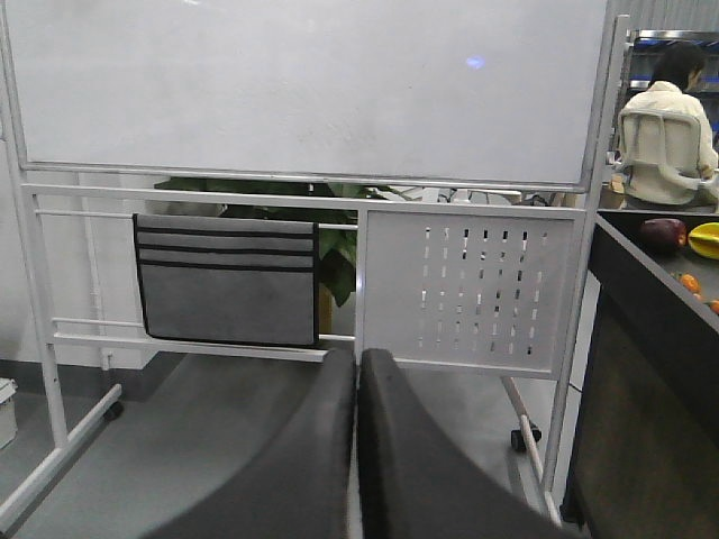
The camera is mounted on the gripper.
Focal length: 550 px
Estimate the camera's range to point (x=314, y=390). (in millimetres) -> Approximately 98 millimetres
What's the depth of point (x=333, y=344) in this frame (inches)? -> Approximately 54 inches
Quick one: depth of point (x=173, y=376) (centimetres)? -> Approximately 195 centimetres
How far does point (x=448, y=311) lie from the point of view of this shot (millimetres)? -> Approximately 1214 millimetres
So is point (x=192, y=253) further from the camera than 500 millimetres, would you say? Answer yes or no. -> Yes
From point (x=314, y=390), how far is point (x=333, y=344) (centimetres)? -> Approximately 129 centimetres
